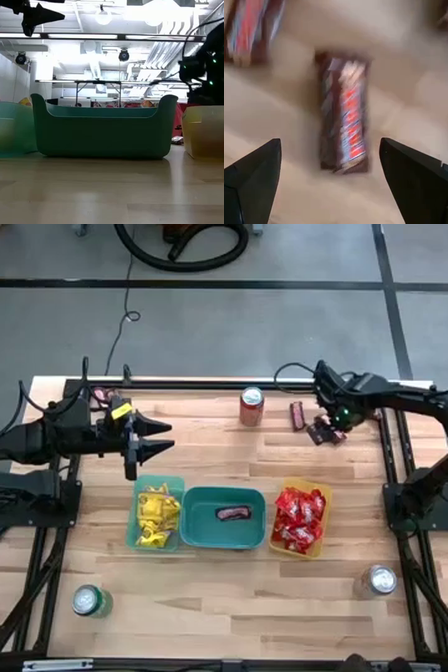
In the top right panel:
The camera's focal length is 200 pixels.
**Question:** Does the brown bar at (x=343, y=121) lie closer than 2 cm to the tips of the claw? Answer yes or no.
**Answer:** no

